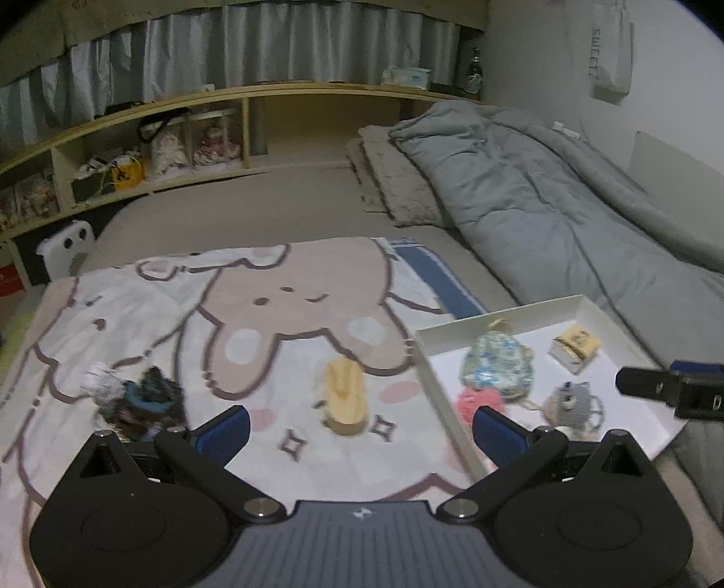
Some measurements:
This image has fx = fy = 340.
1. Not the pixel distance, the real one: how far is the wooden shelf @ (181, 131) from the wooden block @ (345, 398)? [millimetres] Number only.
1091
2. need distance the small yellow box @ (575, 346) to the grey crochet toy @ (573, 403)
[millimetres] Number only.
133
3. From the camera's point of view, is the floral pouch @ (496, 367) more than 800 millimetres away? Return a boolean.
False
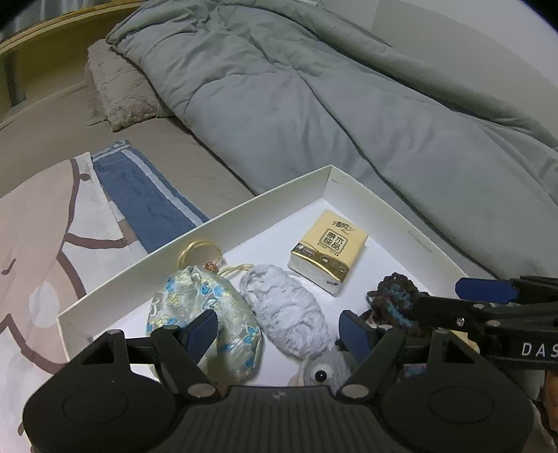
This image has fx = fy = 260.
4. Not the pixel distance, the real one: how far is the floral drawstring pouch @ (233, 319) from the rumpled grey duvet @ (314, 90)? [millimetres] Number only.
327
5. need distance the yellow tissue packet @ (330, 251) to the grey stuffed toy @ (322, 371)
[millimetres] Number only.
116
6. From the camera's point of view, is the floral drawstring pouch @ (233, 319) more than 90 millimetres away? Return a boolean.
True
